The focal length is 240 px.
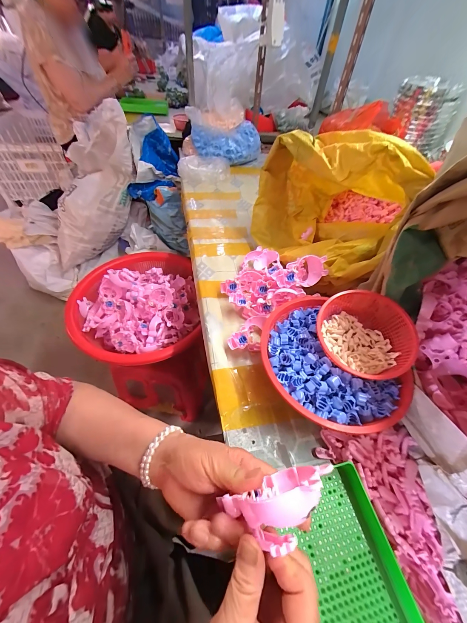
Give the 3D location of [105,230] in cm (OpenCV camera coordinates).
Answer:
(-62.6, -39.7, 116.8)

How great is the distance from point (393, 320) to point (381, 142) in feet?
0.925

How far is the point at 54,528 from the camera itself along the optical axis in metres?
0.207

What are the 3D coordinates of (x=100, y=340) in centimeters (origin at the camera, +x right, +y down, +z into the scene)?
(-40.1, 8.8, 71.9)

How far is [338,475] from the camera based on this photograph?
0.334 m

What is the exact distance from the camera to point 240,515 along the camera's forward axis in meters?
0.198

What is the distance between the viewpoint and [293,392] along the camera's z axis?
331 mm

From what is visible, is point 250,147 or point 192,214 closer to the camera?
point 192,214

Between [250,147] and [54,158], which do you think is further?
[54,158]

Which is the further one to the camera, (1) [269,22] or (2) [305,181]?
(1) [269,22]

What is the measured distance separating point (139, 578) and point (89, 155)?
130.1 centimetres

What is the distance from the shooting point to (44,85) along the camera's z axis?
1163mm

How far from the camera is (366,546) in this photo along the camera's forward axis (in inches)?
11.32

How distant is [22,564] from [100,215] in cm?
121.9

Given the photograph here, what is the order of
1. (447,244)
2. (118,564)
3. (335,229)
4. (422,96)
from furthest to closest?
(422,96)
(335,229)
(447,244)
(118,564)

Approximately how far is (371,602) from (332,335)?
0.997 ft

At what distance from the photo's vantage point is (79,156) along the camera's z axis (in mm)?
1017

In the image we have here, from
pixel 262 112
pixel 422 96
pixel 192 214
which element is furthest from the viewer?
pixel 262 112

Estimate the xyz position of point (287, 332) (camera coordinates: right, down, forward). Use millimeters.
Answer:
(89, 34, 395)

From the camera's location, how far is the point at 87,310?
28.21 inches

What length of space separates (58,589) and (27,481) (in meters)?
0.103

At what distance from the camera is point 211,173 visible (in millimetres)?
899

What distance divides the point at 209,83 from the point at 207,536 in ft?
4.820
